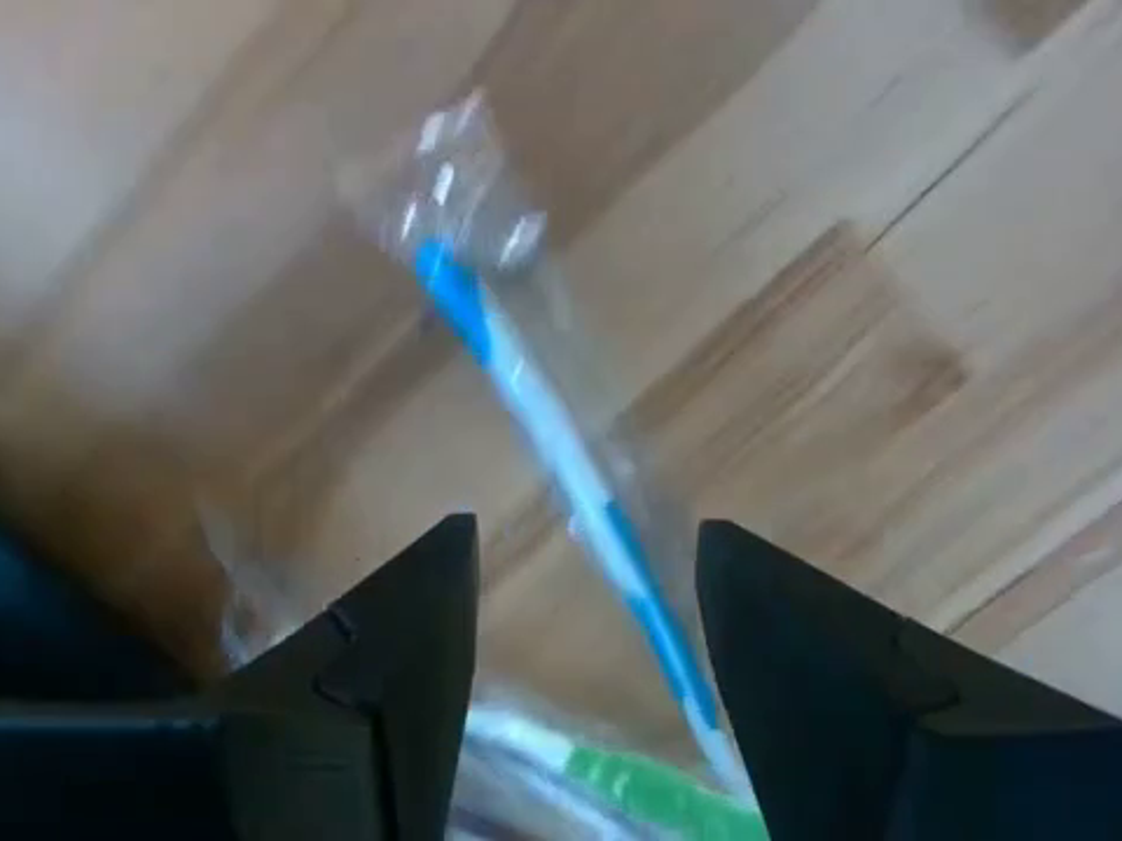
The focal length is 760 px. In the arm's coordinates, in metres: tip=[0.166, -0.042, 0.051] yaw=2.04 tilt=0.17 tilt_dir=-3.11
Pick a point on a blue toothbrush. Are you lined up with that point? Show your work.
Blue toothbrush: pixel (545, 454)
Where the gripper would land: (544, 468)
Error right in the picture: about 0.000 m
Error up in the picture: about 0.003 m
Picture right, in the arm's axes = (cos(yaw), sin(yaw)) = (cos(2.04), sin(2.04)) = (-0.452, 0.892)
Picture up, in the arm's axes = (-sin(yaw), cos(yaw)) = (-0.892, -0.452)
Move = error right * picture right + error up * picture up = 0.000 * (-0.452, 0.892) + 0.003 * (-0.892, -0.452) = (-0.003, -0.001) m
Target = tip + move = (0.166, -0.042) + (-0.003, -0.001) = (0.163, -0.043) m
Distance to move = sqrt((-0.003)^2 + (-0.001)^2) = 0.003 m
Lined up (within 0.02 m)? 0.003 < 0.02, so yes
